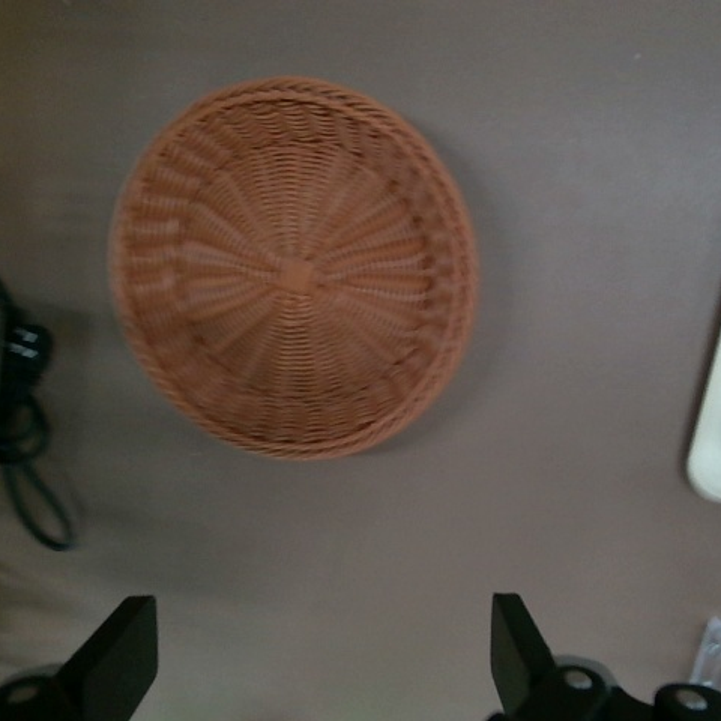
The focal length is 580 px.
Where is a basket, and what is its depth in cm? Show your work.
Pixel: (296, 263)
Edge pixels: (161, 133), (430, 403)
Size in pixels = √((430 - 161)² + (403 - 133)²) = 381 px
True size ≈ 29.3 cm
Depth = focal length · true size / size in pixels = 580 · 29.3 / 381 = 44.6 cm
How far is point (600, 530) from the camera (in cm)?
52.5
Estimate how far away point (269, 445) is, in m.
0.484
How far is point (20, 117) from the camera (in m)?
0.506
